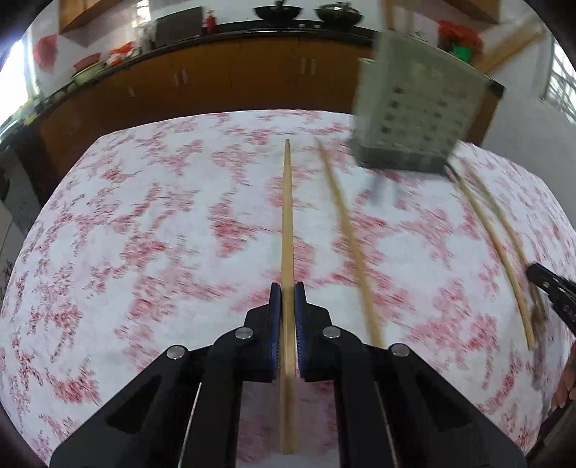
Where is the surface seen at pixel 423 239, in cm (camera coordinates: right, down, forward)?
(11.3, 0.5, 16.0)

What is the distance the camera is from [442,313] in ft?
0.40

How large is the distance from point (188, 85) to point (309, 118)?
4.093 feet

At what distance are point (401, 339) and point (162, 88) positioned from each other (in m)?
1.61

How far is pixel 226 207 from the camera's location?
0.574 ft

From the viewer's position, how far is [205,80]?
1.04m

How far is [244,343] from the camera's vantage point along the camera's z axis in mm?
70

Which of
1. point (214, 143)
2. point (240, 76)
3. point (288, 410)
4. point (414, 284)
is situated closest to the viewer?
point (288, 410)

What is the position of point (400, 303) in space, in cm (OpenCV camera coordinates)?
(7.4, 4.6, 12.8)

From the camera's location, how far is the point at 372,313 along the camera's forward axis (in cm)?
12.5

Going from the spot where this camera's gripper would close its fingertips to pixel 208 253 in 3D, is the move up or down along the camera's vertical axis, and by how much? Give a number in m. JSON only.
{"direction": "up", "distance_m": 0.021}

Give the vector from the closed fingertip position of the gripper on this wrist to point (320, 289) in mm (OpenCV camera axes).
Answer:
(21, 0, 4)

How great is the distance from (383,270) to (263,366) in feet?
0.36

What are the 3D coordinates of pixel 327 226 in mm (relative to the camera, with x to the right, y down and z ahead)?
(30, -5, 166)

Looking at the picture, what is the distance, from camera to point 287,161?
0.21 m

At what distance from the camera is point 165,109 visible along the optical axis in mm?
1154

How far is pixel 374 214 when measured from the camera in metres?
0.17

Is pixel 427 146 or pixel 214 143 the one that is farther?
pixel 214 143

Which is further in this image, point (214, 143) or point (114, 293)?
point (214, 143)

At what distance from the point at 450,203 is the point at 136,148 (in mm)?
404

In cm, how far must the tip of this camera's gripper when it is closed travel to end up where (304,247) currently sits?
3.6

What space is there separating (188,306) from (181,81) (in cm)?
145.5

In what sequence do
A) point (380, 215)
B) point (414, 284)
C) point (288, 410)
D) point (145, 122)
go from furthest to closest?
point (145, 122), point (380, 215), point (414, 284), point (288, 410)

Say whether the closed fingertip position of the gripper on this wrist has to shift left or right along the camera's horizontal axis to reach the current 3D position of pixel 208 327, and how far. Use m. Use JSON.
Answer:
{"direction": "left", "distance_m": 0.046}

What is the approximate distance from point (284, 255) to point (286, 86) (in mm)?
1313

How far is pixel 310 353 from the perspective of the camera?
67mm

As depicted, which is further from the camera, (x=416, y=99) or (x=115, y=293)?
(x=416, y=99)
